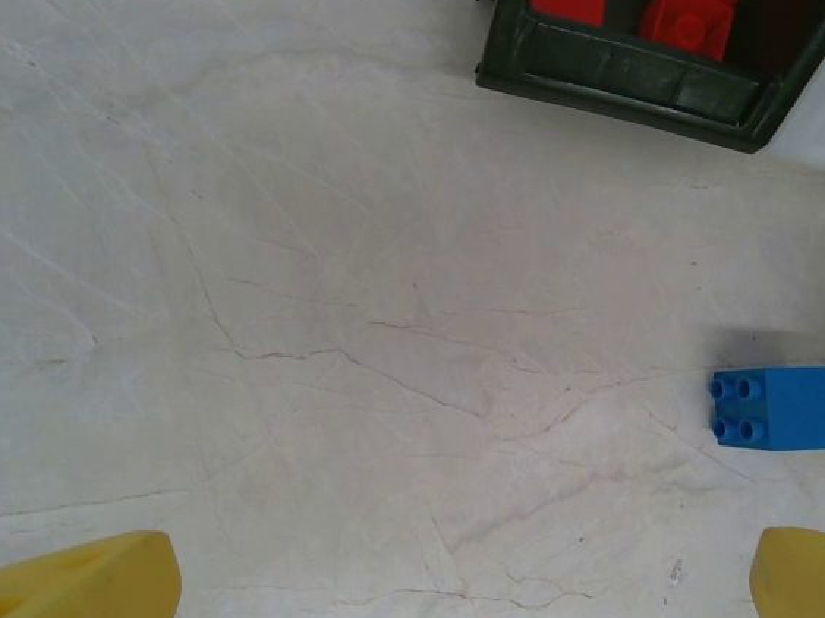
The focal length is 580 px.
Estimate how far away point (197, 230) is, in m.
0.208
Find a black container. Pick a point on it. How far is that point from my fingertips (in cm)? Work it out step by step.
Where the fingertips would meet: pixel (463, 560), depth ≈ 9.3 cm
Black container: pixel (608, 71), depth ≈ 20.9 cm
Forward = object depth − fingertip depth = 20.9 − 9.3 = 11.6 cm
Right of the fingertips ≈ 5.4 cm
Down from the fingertips ≈ -13.5 cm
Straight-line distance = √(forward² + right² + down²) = √(11.6² + 5.4² + (-13.5)²) = 18.6 cm
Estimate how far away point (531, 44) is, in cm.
20.1
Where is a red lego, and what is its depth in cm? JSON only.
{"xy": [687, 19], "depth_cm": 23.4}
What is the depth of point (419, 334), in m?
0.221
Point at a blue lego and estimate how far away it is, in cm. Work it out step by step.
Location: (768, 407)
Edges: (780, 367), (783, 449)
Size in pixels = √((783 − 780)² + (449 − 367)²) = 82 px
Physical size ≈ 3.1 cm
Distance from the camera = focal length × physical size / size in pixels = 580 × 3.1 / 82 = 21.9 cm
